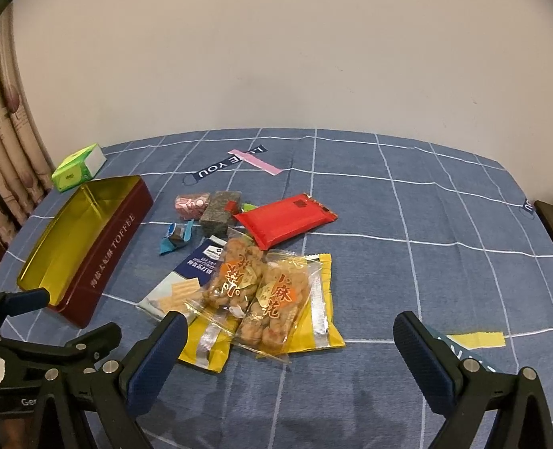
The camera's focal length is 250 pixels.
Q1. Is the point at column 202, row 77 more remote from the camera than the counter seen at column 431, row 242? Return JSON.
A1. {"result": true}

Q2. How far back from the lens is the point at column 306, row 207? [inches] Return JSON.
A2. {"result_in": 12}

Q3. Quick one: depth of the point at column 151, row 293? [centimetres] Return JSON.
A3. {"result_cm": 20}

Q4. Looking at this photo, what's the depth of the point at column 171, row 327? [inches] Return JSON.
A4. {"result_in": 3}

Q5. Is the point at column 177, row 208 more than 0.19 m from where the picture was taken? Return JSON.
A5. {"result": true}

